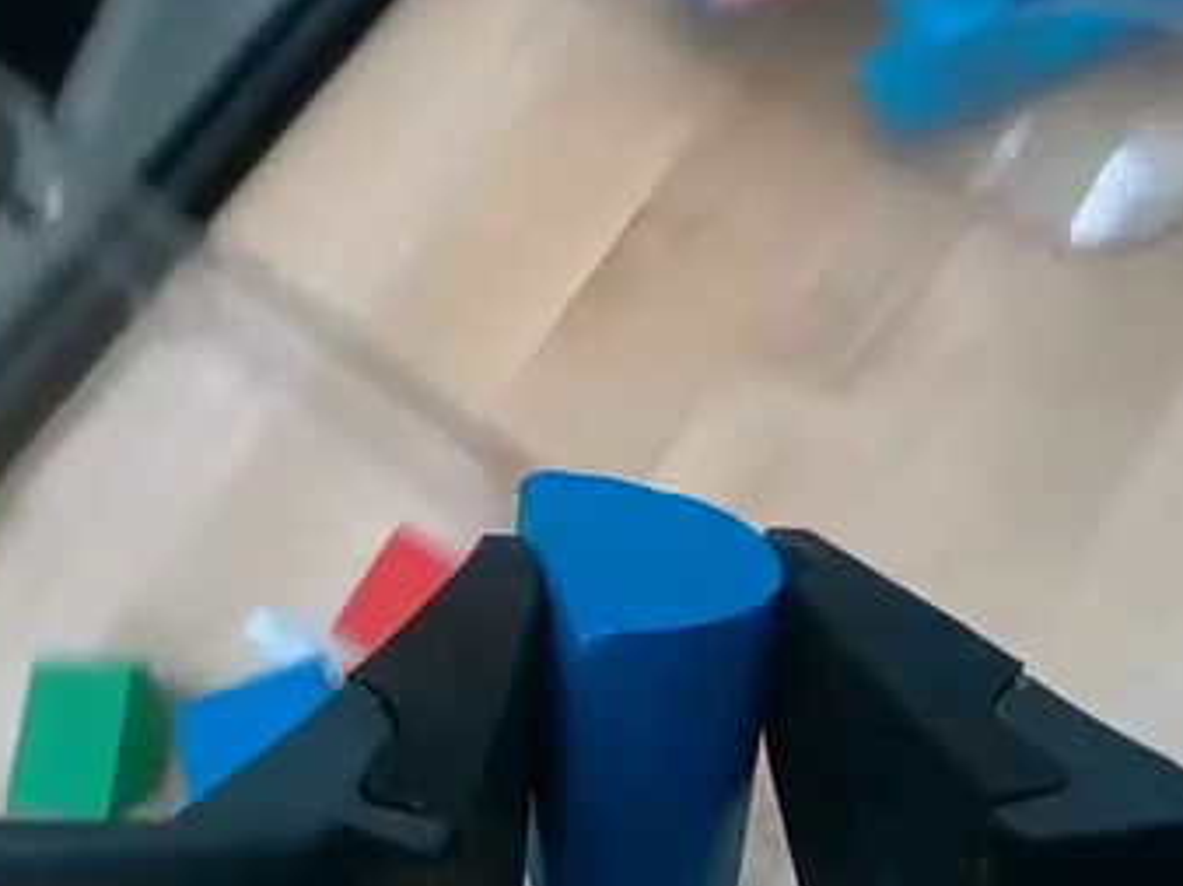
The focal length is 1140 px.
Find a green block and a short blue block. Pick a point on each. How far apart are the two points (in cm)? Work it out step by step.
Green block: at (96, 716), depth ≈ 28.0 cm
Short blue block: at (236, 723), depth ≈ 26.7 cm
Gap in the image plane ≈ 3.8 cm
Depth gap = 28.0 − 26.7 = 1.3 cm
Straight-line distance = √(gap in the image plane² + depth gap²) = √(3.8² + 1.3²) = 4.0 cm
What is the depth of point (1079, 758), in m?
0.064
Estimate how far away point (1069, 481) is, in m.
0.269
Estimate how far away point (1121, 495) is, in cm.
26.5
